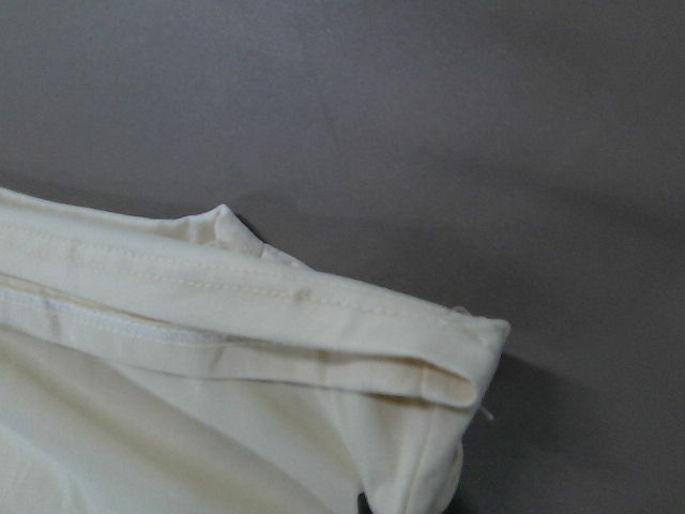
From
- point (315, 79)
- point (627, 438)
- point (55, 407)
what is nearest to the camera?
point (627, 438)

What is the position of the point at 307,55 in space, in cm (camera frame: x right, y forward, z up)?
(-1.2, 16.9, 6.9)

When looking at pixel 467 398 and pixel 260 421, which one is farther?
pixel 260 421

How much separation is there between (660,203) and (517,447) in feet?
0.280

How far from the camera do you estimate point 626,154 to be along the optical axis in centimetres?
14.4

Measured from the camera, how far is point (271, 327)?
168mm

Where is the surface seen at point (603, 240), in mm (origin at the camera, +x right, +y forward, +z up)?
(77, 147, 4)

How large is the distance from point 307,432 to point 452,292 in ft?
0.219

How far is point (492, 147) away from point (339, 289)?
0.066 m

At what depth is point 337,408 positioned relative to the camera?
0.161 metres

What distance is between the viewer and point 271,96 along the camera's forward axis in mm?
174

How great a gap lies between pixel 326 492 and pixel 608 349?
0.328 ft

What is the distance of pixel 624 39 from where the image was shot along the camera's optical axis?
143 mm

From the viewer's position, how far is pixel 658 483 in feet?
0.479

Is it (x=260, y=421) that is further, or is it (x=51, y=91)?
(x=51, y=91)

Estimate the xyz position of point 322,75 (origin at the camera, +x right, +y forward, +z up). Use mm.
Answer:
(-7, 168, 61)

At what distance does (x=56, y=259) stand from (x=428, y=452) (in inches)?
6.18

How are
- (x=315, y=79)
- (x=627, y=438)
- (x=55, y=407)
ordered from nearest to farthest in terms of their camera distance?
1. (x=627, y=438)
2. (x=315, y=79)
3. (x=55, y=407)

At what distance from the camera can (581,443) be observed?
15.2 cm

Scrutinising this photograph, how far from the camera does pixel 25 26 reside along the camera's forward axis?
0.664ft

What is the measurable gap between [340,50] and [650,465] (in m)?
0.161

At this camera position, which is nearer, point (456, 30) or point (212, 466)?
point (456, 30)

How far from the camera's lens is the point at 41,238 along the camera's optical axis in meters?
0.197
